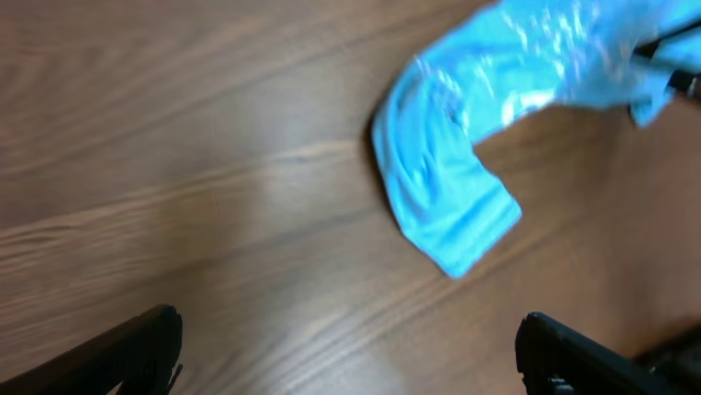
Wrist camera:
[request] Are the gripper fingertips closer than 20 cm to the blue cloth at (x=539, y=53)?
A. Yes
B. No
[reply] B
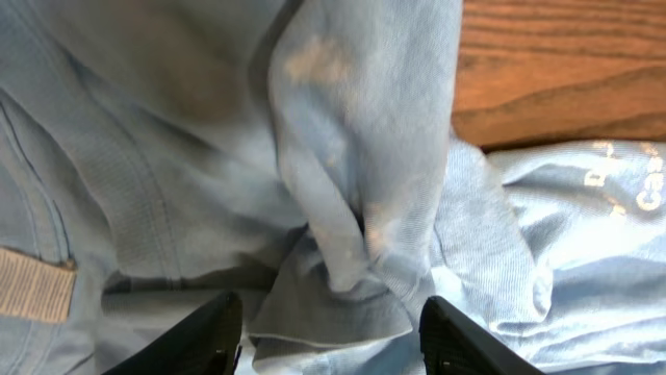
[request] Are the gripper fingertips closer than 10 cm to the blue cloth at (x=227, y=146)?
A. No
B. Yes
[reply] B
